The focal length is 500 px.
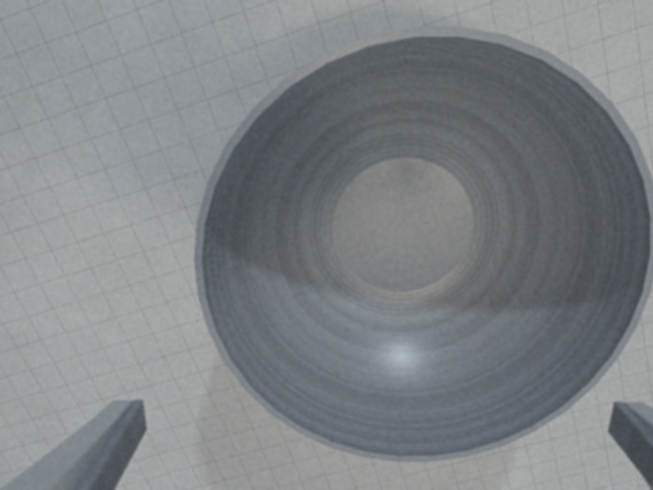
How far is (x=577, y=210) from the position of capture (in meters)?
0.212

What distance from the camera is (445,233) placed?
0.812 feet

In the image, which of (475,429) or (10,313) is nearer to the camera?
(475,429)

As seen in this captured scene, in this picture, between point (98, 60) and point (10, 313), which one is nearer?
point (98, 60)

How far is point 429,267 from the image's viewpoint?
0.831 ft

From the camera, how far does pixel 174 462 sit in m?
0.300

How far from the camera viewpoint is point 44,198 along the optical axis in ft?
0.820

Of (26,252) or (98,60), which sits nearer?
(98,60)

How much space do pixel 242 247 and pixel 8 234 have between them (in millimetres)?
132

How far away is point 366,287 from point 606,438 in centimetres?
17.3

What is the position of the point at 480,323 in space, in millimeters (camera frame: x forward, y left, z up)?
(247, -78, -39)

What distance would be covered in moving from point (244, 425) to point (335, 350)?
87 millimetres

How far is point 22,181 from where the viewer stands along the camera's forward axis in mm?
247

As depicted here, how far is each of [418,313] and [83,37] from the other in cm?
20.6

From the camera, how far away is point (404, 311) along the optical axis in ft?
0.848

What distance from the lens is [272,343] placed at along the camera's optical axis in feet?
0.747

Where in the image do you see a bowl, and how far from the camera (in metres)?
(426, 244), 0.249 metres

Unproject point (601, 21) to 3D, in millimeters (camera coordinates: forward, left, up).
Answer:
(219, -123, 99)
